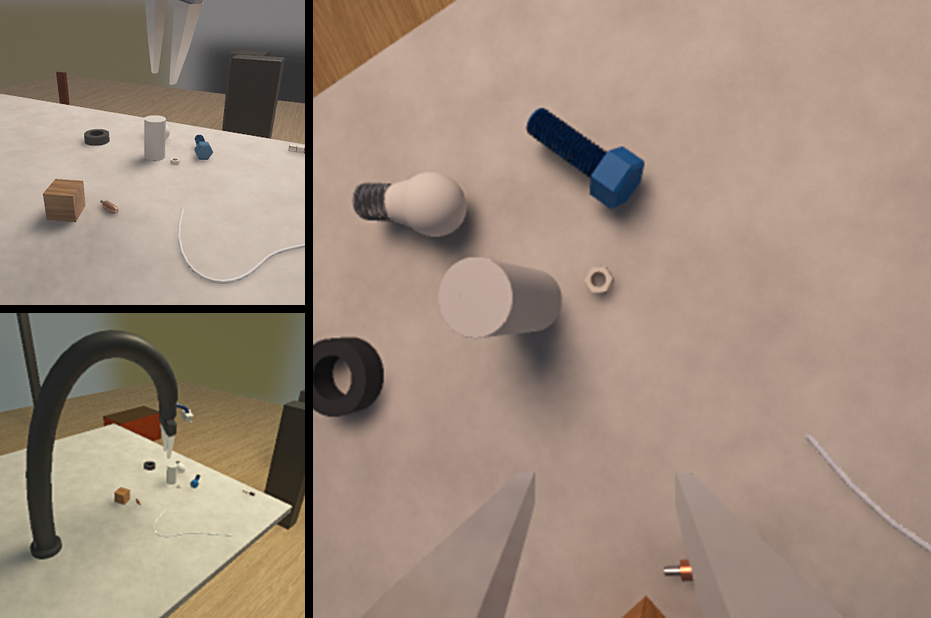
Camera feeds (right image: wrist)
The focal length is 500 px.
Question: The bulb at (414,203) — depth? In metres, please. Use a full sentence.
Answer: From the viewpoint of this photo, the bulb at (414,203) is 0.309 m away.

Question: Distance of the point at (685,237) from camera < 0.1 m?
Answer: Nope.

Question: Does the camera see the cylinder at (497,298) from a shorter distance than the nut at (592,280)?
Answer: Yep.

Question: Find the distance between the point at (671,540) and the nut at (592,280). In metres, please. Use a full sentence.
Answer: distance from the point at (671,540) to the nut at (592,280) is roughly 0.174 m

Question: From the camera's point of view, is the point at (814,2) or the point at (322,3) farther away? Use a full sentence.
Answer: When the point at (322,3) and the point at (814,2) are compared by camera distance, the farther is the point at (322,3).

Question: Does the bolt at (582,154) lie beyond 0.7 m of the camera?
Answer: Nope.

